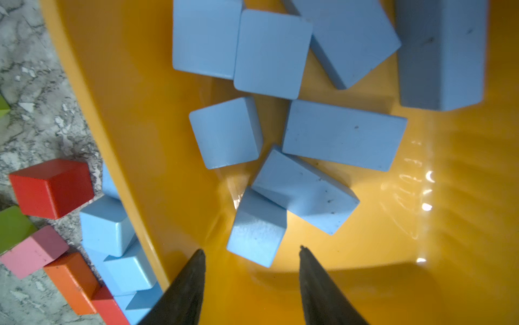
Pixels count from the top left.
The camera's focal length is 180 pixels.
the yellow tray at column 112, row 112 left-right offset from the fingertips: 2.0 inches left.
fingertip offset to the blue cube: 0.1 inches right, 0.2 inches up and 0.6 inches forward.
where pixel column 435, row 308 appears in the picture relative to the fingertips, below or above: Below.
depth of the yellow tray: 2.5 inches.
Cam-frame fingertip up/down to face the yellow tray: Up.
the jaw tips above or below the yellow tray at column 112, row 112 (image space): Below.
